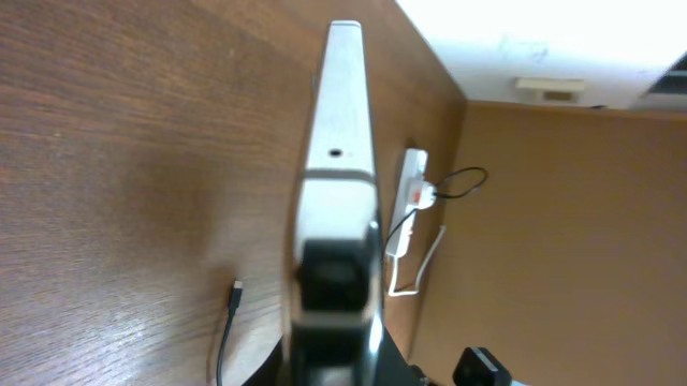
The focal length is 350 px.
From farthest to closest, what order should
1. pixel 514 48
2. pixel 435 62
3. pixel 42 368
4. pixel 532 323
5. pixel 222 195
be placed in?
pixel 532 323 > pixel 435 62 > pixel 514 48 > pixel 222 195 > pixel 42 368

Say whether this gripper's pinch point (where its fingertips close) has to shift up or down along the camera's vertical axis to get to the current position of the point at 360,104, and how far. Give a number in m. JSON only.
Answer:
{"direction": "up", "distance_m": 0.055}

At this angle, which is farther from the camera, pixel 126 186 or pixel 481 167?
pixel 481 167

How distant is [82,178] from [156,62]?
86 mm

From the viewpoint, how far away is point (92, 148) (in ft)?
0.673

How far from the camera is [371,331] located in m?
0.062

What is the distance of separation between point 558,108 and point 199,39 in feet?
3.039

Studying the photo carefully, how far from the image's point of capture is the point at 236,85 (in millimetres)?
286

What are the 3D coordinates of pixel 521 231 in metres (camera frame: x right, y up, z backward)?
(0.460, -0.097, -0.904)

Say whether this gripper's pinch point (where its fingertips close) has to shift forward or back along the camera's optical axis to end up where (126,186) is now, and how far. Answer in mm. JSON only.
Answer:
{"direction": "forward", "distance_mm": 131}

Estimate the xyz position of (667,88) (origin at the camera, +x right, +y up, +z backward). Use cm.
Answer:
(62.4, 20.4, -66.8)

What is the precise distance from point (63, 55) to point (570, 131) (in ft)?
3.278

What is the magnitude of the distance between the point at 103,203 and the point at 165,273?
0.245 ft

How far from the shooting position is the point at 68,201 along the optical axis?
0.200 meters

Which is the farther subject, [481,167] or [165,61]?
[481,167]

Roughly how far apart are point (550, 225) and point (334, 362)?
3.147 ft

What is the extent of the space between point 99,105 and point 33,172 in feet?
0.163

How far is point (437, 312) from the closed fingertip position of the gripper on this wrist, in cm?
102.3

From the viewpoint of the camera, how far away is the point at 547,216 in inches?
34.36

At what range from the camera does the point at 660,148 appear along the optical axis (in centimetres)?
77.6

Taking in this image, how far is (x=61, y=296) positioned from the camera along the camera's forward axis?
207 mm

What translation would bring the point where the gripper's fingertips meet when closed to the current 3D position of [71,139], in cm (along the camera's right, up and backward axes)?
(-15.4, 6.4, -10.0)

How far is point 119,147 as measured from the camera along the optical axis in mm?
218

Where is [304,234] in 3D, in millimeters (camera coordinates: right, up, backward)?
(-7, -7, -62)

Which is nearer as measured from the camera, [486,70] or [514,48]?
[514,48]

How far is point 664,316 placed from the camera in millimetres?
737

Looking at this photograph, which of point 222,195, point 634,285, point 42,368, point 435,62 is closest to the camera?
point 42,368
